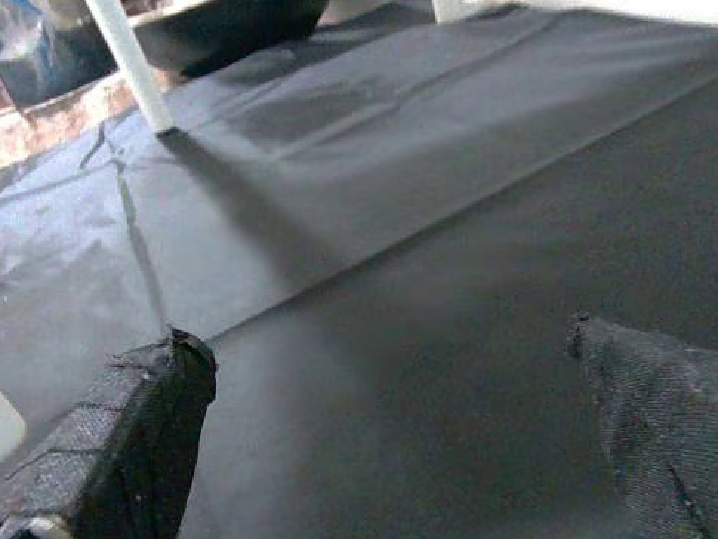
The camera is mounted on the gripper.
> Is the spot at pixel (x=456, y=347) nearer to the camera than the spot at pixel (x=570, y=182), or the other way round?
spot at pixel (x=456, y=347)
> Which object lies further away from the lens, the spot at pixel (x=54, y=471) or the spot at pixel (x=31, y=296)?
spot at pixel (x=31, y=296)
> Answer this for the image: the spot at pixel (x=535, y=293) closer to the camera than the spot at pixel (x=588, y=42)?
Yep
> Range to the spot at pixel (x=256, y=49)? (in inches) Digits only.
35.1
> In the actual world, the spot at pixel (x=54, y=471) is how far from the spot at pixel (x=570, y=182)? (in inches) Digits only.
14.7
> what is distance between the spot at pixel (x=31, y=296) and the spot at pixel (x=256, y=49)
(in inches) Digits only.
21.4
